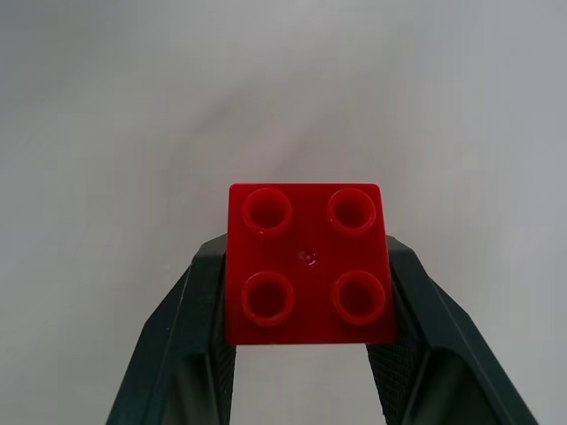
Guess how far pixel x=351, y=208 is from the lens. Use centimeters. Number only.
7.2
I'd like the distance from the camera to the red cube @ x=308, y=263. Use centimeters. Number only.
6.9
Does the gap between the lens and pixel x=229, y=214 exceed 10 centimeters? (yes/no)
no
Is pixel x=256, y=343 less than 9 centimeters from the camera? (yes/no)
yes
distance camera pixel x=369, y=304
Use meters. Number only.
0.067
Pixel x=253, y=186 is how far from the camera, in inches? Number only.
2.8
